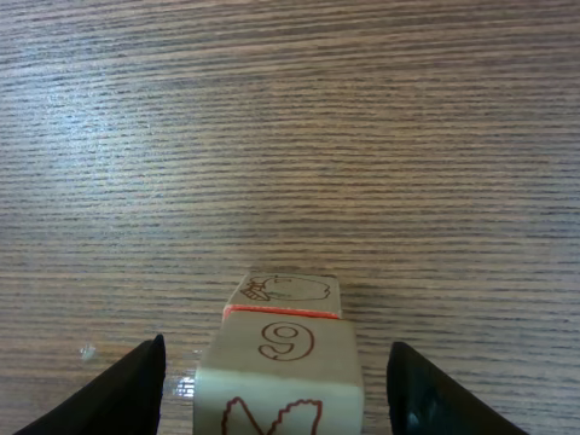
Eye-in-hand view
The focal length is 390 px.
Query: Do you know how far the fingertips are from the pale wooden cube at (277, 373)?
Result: 2.5 cm.
